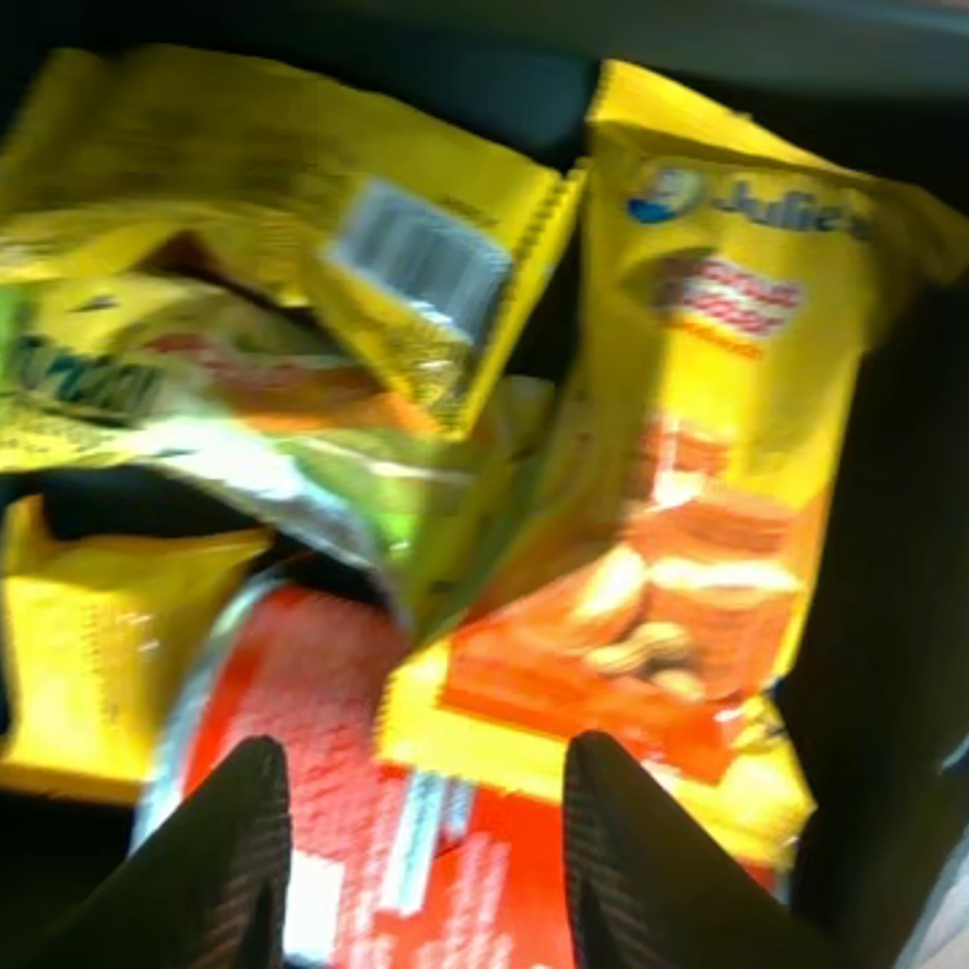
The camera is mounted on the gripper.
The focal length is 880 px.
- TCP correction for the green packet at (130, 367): left 5.1 centimetres, up 2.5 centimetres
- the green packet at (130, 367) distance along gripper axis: 7.7 centimetres
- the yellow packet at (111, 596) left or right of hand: left
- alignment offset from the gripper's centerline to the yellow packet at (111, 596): left 6.3 centimetres, down 2.4 centimetres
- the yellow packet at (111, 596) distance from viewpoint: 17.8 centimetres
